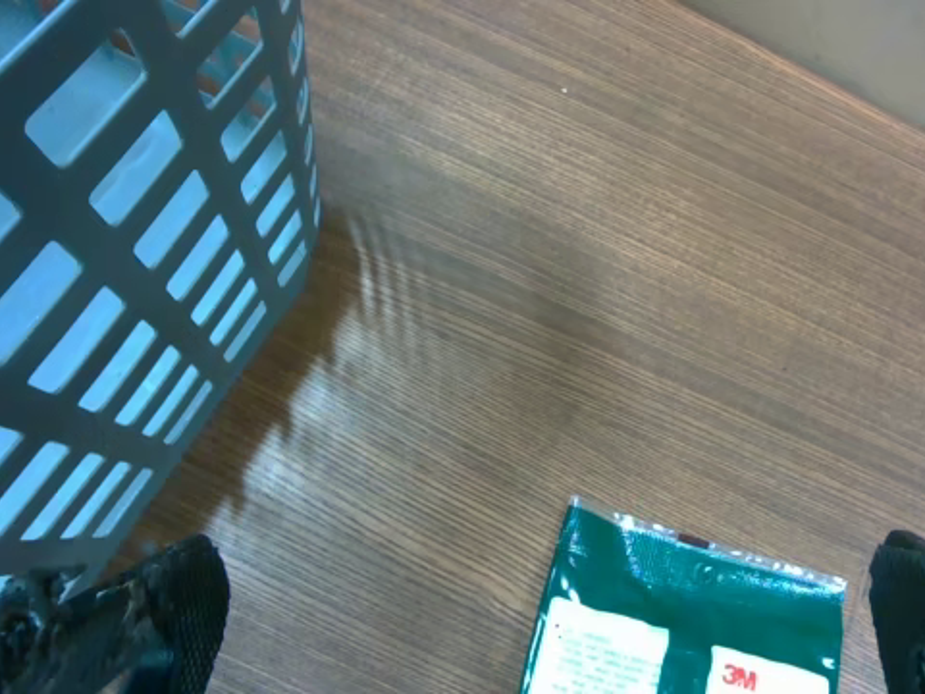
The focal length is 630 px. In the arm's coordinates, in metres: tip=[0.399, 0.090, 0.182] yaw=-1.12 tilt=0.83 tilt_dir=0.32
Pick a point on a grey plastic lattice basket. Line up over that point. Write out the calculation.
Grey plastic lattice basket: pixel (130, 203)
Going straight down, the gripper lands at: (483, 582)
Offset right in the picture: about -0.094 m
Offset up in the picture: about 0.079 m
Picture right, in the arm's axes = (cos(yaw), sin(yaw)) = (cos(-1.12), sin(-1.12)) = (0.436, -0.900)
Picture up, in the arm's axes = (-sin(yaw), cos(yaw)) = (0.900, 0.436)
Move = offset right * picture right + offset up * picture up = -0.094 * (0.436, -0.900) + 0.079 * (0.900, 0.436) = (0.030, 0.119) m
Target = tip + move = (0.399, 0.090) + (0.030, 0.119) = (0.429, 0.209) m
Length of the move = sqrt(0.030^2 + 0.119^2) = 0.123 m
Lined up before the move (within 0.02 m)? 0.123 >= 0.02, so no
